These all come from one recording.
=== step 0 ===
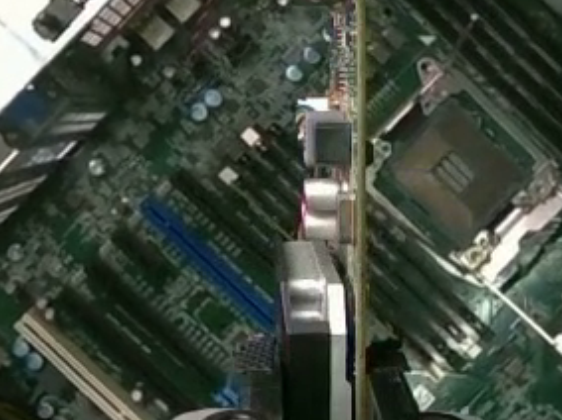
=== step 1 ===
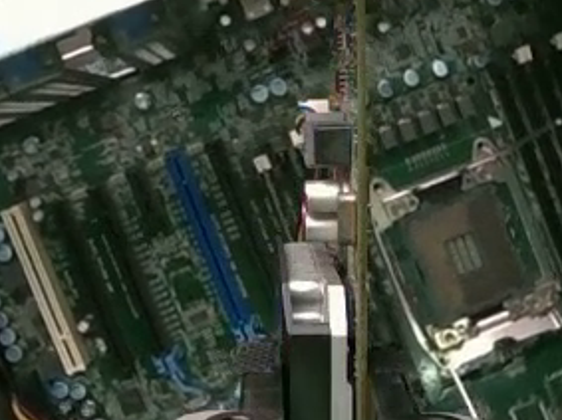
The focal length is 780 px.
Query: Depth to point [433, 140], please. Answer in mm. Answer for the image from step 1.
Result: Approximately 386 mm.
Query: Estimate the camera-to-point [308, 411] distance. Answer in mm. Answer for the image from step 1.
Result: Approximately 136 mm.
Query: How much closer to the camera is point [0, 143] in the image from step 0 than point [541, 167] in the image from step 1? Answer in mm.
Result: 115 mm.
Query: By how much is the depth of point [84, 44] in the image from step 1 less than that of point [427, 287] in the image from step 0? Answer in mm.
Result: 123 mm.
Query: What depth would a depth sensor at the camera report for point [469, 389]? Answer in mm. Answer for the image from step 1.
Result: Approximately 401 mm.
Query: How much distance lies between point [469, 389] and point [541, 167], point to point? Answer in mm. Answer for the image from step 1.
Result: Approximately 117 mm.
